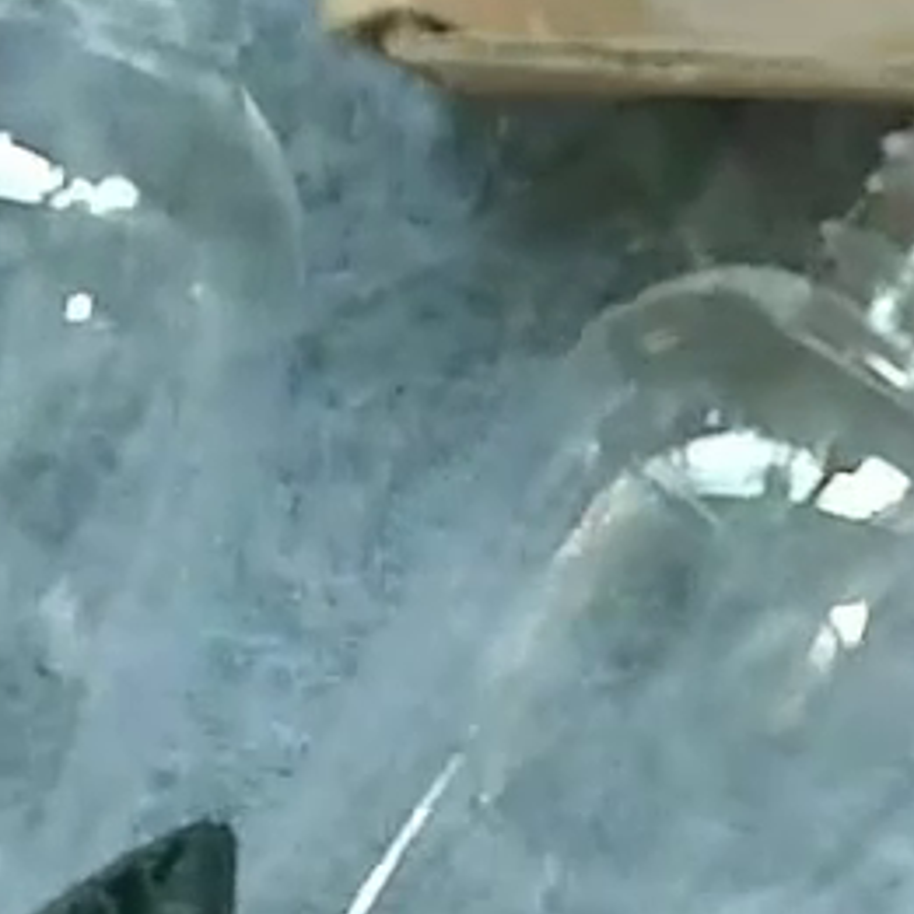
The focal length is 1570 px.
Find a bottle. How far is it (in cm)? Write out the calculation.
Position in the image: (649, 705)
Opposite edges: (411, 619), (784, 885)
Size in the image = √((784 - 411)² + (885 - 619)²) = 458 px
Actual size ≈ 4.1 cm
Depth = focal length · actual size / size in the image = 1570 · 4.1 / 458 = 14.1 cm
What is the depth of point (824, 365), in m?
0.130
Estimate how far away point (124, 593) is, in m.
0.147
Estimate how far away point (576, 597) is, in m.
0.139
